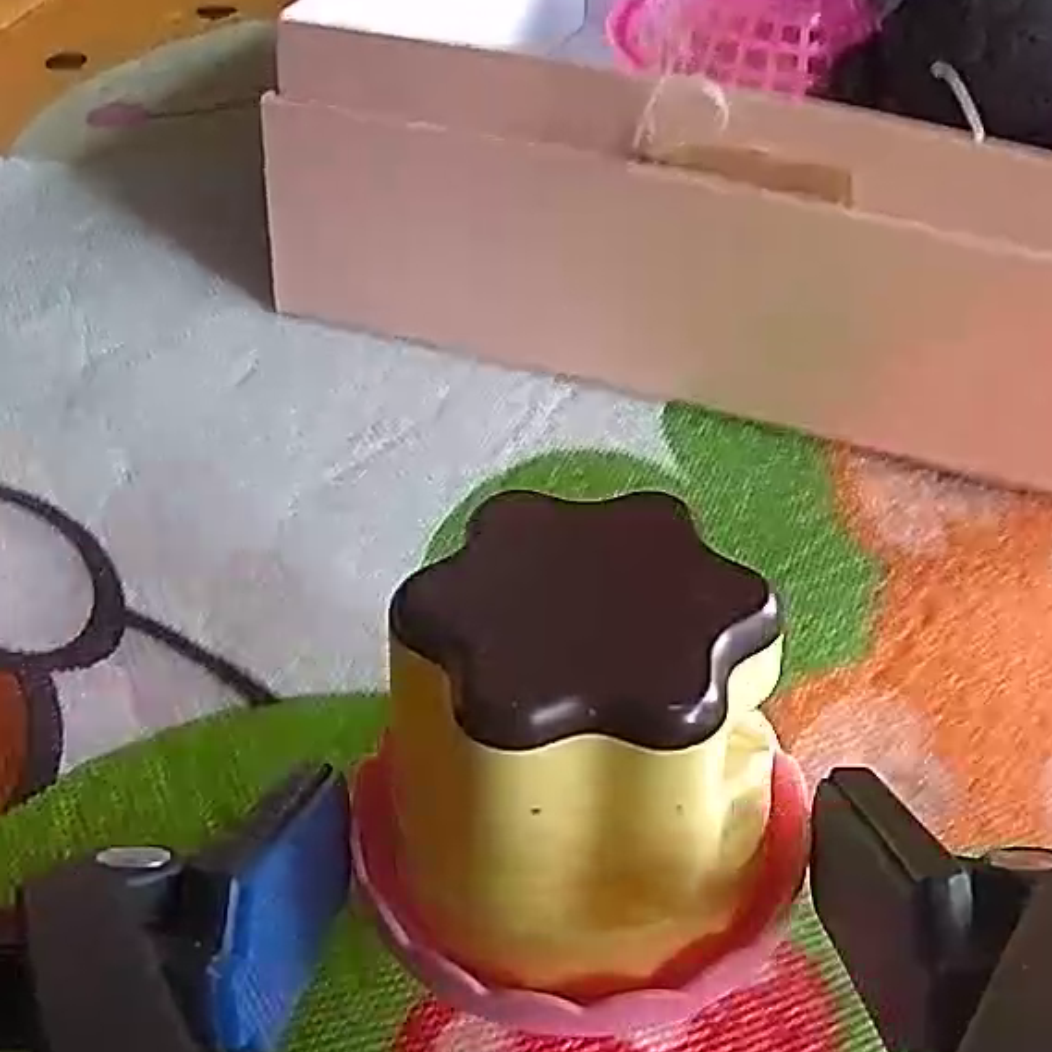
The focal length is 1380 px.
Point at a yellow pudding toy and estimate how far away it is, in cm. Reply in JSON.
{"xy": [575, 792], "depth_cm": 11.3}
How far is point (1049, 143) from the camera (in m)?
0.300
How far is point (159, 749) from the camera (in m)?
0.198
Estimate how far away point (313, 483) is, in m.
0.252
